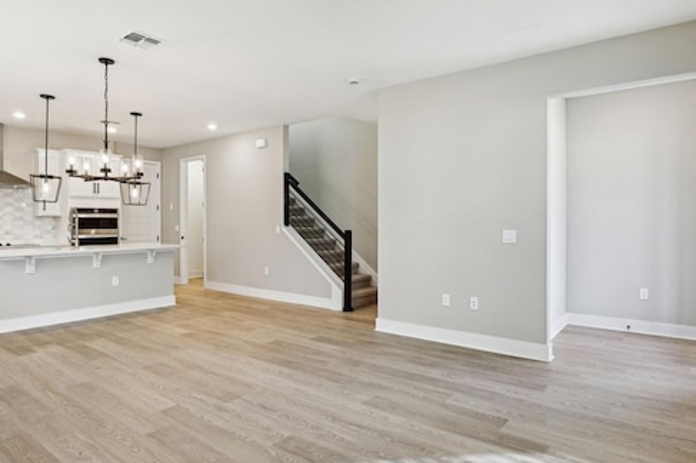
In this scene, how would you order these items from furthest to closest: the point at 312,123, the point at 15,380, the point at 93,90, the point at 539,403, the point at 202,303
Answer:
the point at 312,123 > the point at 202,303 > the point at 93,90 > the point at 15,380 > the point at 539,403

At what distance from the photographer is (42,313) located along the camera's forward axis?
18.2ft

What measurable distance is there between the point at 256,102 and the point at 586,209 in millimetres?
4415

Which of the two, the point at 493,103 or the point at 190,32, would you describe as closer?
the point at 190,32

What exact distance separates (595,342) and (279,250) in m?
4.68

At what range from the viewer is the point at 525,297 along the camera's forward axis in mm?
4026

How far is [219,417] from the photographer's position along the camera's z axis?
9.74 ft

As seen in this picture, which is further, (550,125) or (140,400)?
(550,125)

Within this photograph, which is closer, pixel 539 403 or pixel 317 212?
pixel 539 403

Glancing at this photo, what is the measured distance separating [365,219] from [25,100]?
16.6ft

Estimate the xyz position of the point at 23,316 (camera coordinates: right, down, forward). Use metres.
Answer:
(-3.91, 1.02, 5.42)

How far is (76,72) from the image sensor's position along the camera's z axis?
14.8 feet

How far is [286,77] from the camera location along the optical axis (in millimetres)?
4668

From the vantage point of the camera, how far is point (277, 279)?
7.15 metres

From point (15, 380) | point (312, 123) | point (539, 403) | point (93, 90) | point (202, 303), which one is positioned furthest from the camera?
point (312, 123)

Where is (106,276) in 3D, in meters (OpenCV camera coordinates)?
(-3.33, 0.62, 6.14)

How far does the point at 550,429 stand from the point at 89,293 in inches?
229

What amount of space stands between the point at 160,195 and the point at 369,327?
6.04 metres

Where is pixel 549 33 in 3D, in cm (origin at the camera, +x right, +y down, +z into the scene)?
(166, -163, 340)

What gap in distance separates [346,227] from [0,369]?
17.0ft

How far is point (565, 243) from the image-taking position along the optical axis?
520 centimetres

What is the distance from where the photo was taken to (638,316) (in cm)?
478

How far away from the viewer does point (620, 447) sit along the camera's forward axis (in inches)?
95.7
